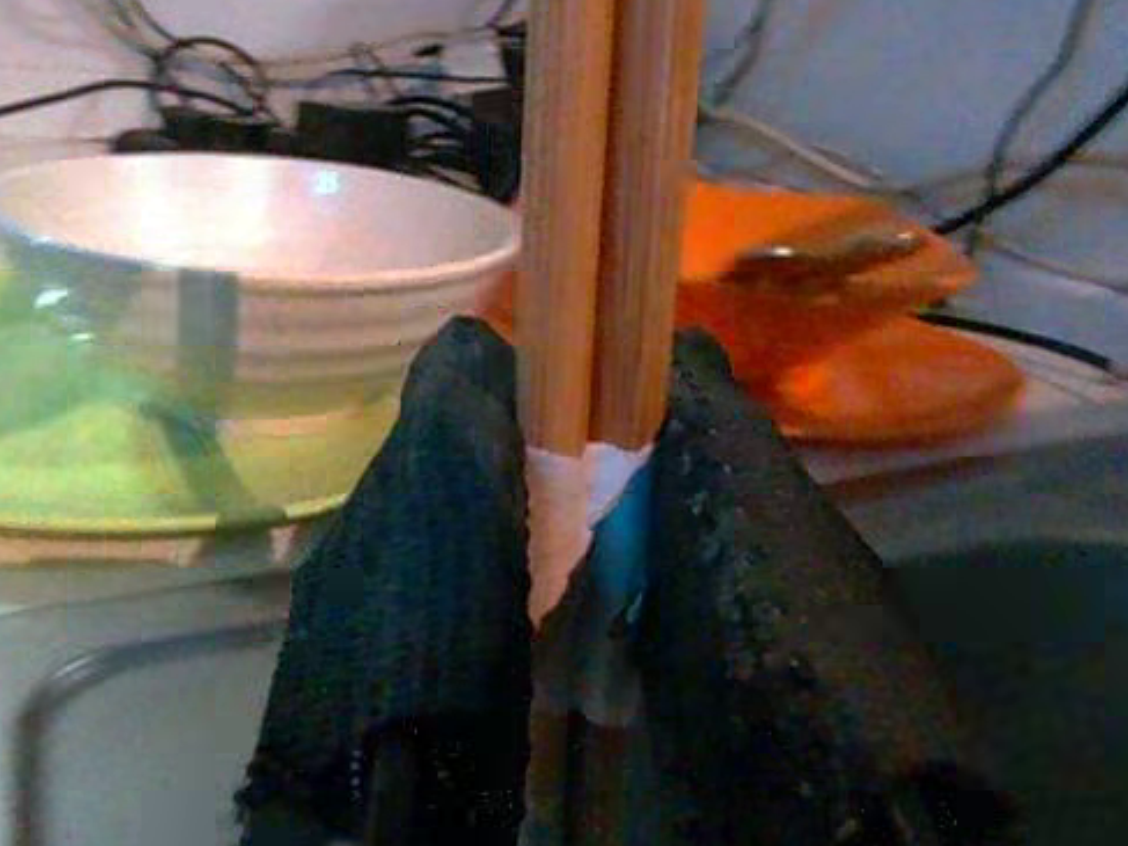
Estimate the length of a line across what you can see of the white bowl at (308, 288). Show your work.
Physical size ~ 11.9 cm
Edge pixels: (20, 274), (478, 297)
Apparent size = sqrt((478 - 20)**2 + (297 - 274)**2) = 459 px
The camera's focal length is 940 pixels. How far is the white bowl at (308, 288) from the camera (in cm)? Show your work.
Depth = focal length * physical size / apparent size = 940 * 11.9 / 459 = 24.4 cm
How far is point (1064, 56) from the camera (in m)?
0.434
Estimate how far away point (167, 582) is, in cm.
21.0
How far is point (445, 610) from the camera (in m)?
0.061
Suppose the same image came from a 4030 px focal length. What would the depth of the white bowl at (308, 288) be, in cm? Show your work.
Depth = focal length * physical size / apparent size = 4030 * 11.9 / 459 = 104.5 cm
